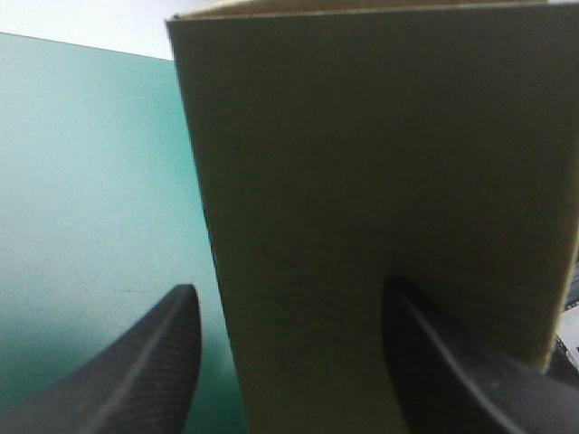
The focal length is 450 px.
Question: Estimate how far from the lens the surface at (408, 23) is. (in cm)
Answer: The depth is 9 cm.

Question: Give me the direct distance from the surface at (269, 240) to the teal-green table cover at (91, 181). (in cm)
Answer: Looks like 44 cm.

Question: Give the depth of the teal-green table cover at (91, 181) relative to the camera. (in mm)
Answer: That's 513 mm.

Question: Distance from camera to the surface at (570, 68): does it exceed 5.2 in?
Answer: No.

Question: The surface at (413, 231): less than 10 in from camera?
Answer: Yes.

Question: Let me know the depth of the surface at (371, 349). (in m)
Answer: 0.13 m.

